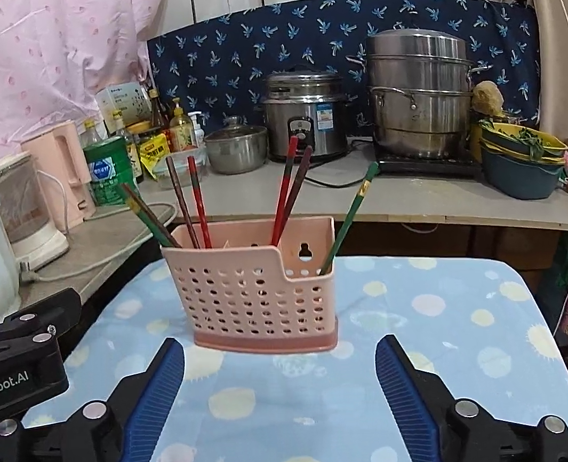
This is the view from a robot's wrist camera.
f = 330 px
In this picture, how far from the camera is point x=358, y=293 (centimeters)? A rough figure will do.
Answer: 47 centimeters
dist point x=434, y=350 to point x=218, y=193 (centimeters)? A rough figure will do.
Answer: 62 centimeters
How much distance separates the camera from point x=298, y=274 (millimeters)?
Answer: 403 millimeters
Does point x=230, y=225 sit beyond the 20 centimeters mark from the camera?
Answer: Yes
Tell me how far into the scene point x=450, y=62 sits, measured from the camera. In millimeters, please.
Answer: 637 millimeters
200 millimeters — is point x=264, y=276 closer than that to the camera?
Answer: No
